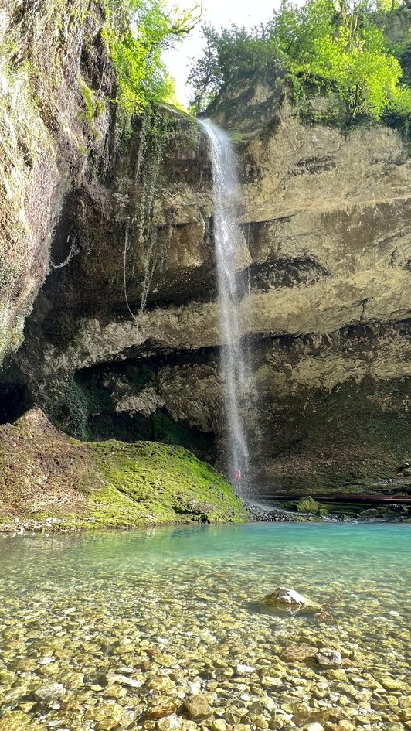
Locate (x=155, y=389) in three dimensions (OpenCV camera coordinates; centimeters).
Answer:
(-167, 78, 1539)

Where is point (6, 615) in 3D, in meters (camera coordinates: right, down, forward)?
(-1.09, 1.36, 2.57)

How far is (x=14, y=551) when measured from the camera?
15.6 feet

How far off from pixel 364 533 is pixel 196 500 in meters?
3.39

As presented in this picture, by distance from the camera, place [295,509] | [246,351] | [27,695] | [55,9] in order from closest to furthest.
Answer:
[27,695]
[55,9]
[295,509]
[246,351]

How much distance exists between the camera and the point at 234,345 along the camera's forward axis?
15.1 m

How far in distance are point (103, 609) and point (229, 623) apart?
2.47 ft

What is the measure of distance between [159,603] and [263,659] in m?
0.99

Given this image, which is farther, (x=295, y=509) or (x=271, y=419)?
(x=271, y=419)

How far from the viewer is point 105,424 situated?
14798 millimetres

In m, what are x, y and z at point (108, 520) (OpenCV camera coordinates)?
(-1.57, 2.51, 7.54)

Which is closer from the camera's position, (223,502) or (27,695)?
(27,695)

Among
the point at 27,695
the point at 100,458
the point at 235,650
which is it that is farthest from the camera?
the point at 100,458

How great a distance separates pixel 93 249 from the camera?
40.6ft

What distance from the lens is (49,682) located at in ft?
5.92

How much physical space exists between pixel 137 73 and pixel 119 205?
3.21 metres

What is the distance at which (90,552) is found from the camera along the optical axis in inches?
188

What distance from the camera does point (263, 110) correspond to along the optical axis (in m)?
14.2

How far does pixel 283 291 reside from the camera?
14.1m

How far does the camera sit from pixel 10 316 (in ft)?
29.2

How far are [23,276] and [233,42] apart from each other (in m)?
14.0

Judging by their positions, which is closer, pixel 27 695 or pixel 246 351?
pixel 27 695

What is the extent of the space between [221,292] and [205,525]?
7.43 metres
